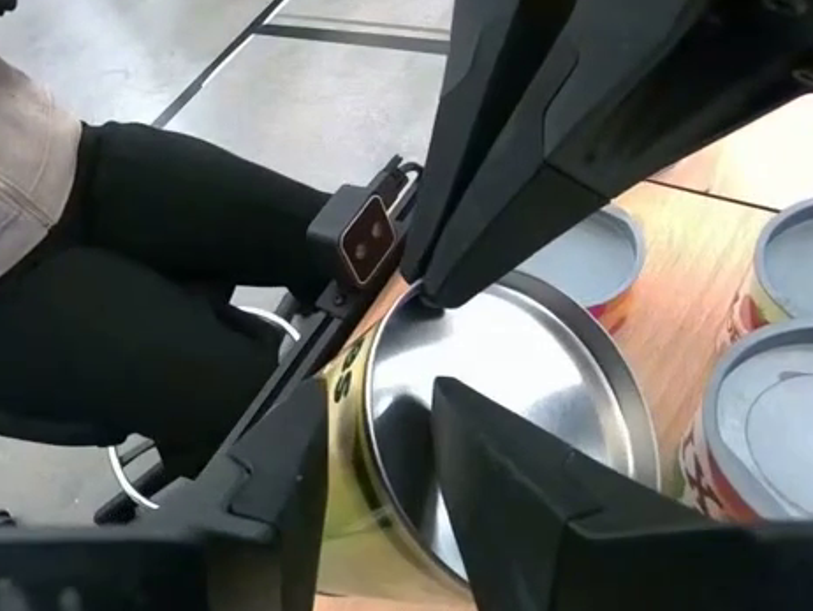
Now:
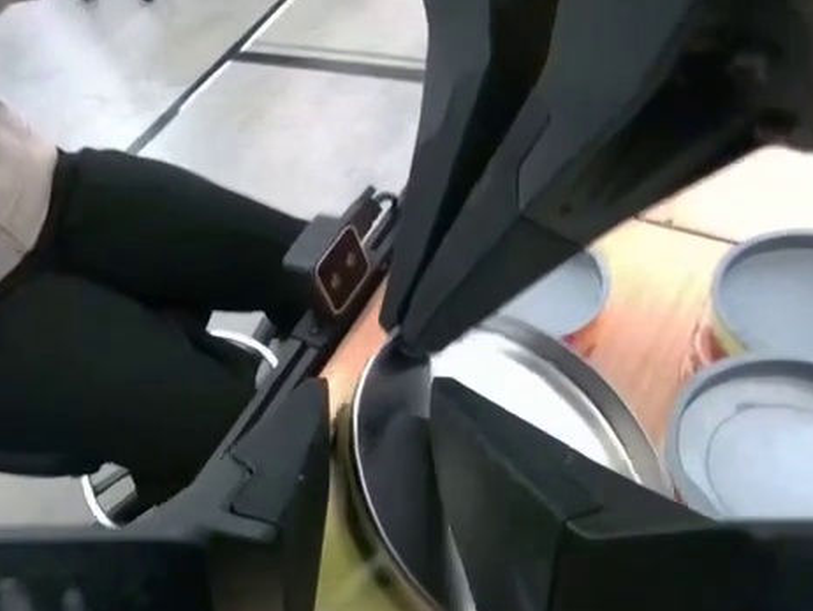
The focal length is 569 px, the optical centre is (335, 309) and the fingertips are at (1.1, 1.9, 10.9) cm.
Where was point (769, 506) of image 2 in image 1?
out of view
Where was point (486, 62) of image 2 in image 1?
[515, 6]
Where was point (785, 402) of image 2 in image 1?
out of view
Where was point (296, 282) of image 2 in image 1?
[320, 252]
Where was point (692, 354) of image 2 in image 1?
[730, 325]
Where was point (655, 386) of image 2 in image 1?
[689, 357]
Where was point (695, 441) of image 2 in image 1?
[735, 409]
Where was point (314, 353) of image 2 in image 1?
[337, 323]
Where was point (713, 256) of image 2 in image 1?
[756, 224]
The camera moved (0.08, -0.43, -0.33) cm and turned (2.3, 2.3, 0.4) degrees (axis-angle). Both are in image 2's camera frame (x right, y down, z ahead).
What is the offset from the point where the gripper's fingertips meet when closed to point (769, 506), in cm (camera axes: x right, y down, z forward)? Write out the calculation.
Same point in image 1: out of view, so can't triangulate
Estimated depth ≈ 14.1 cm
Right of the camera = (x − centre x) × depth ÷ focal length = (769 − 335) × 14.1 ÷ 569 = 10.8 cm
Down from the camera = (y − centre y) × depth ÷ focal length = (506 − 309) × 14.1 ÷ 569 = 4.9 cm
From the fingertips = (right, down, depth) − fingertips = (10.8, 4.9, 14.1) − (1.1, 1.9, 10.9) = (9.7, 3.0, 3.2) cm
Between the fingers? no
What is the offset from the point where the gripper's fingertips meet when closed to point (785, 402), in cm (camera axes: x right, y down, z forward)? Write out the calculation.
Same point in image 1: out of view, so can't triangulate
Estimated depth ≈ 15.3 cm
Right of the camera ≈ 12.3 cm
Down from the camera ≈ 2.5 cm
From the fingertips = (right, down, depth) − fingertips = (12.3, 2.5, 15.3) − (1.1, 1.9, 10.9) = (11.2, 0.6, 4.4) cm
Between the fingers? no
